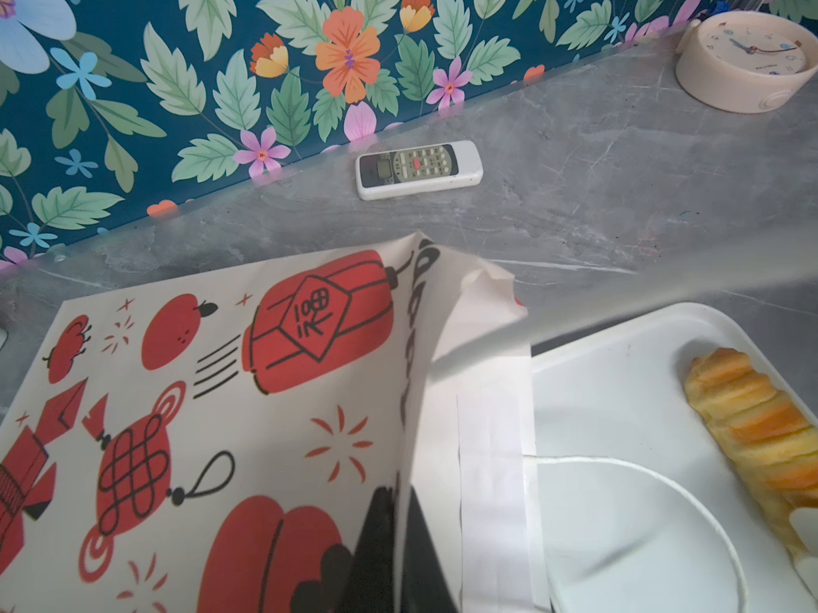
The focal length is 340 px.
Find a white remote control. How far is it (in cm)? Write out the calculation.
Location: (434, 167)
Edge pixels: (356, 179), (481, 161)
Size in pixels = √((481 - 356)² + (179 - 161)²) = 126 px
Real size ≈ 13.3 cm
Distance from the camera = focal length · real size / size in pixels = 340 · 13.3 / 126 = 35.9 cm
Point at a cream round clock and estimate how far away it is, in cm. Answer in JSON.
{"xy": [750, 56], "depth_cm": 38.7}
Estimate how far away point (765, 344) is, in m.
0.28
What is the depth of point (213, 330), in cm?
17.6
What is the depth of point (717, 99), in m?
0.39
